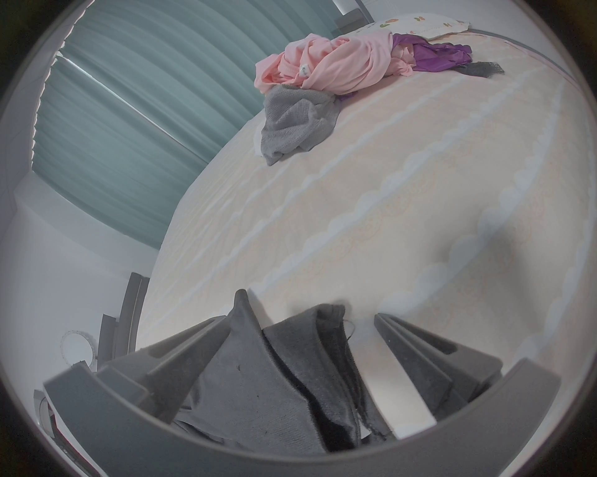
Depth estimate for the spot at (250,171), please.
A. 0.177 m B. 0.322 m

B.

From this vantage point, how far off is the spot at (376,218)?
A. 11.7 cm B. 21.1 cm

A.

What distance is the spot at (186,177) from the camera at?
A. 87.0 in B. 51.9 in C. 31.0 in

B.

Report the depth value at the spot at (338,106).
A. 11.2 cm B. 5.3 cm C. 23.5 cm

C.

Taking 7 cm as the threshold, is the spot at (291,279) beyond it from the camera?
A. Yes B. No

A.

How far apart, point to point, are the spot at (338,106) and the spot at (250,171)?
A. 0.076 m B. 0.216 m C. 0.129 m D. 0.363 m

B.

